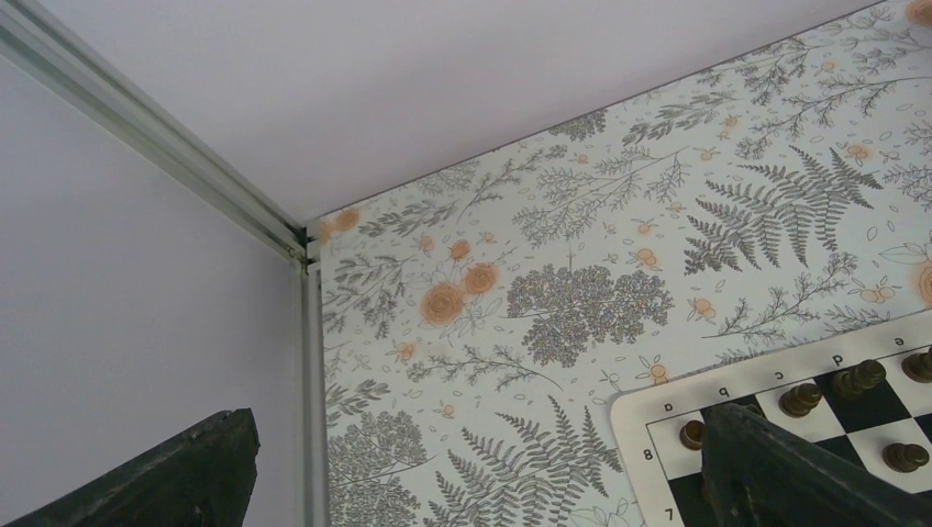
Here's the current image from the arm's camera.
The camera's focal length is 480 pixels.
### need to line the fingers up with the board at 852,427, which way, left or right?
right

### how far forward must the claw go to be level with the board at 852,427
~152 mm

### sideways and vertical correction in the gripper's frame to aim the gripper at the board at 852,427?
right: 234 mm, down: 144 mm

